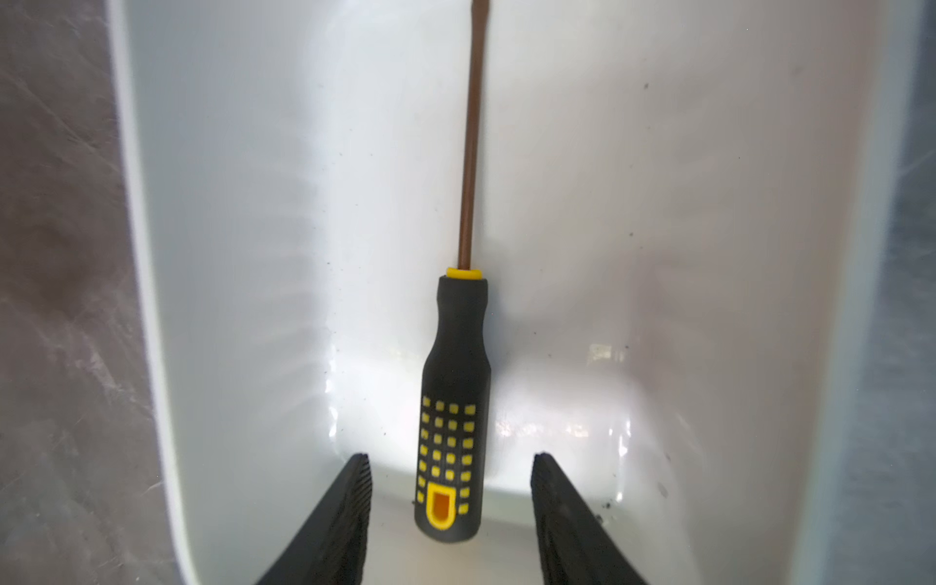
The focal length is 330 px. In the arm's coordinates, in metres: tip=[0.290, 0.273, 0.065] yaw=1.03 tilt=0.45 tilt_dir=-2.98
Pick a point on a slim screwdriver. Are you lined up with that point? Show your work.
Slim screwdriver: pixel (458, 355)
Going straight down, the gripper lands at: (476, 425)
Error right in the image ≈ -0.008 m
Error up in the image ≈ 0.023 m
Image right, in the arm's axes = (cos(yaw), sin(yaw)) = (cos(1.03), sin(1.03)) = (0.515, 0.857)
Image up, in the arm's axes = (-sin(yaw), cos(yaw)) = (-0.857, 0.515)
Move = error right × image right + error up × image up = -0.008 × (0.515, 0.857) + 0.023 × (-0.857, 0.515) = (-0.024, 0.005) m
Goal = tip + move = (0.290, 0.273) + (-0.024, 0.005) = (0.266, 0.278) m
Distance to move = √((-0.024)² + 0.005²) = 0.025 m
Lined up (within 0.02 m)? 0.025 ≥ 0.02, so no
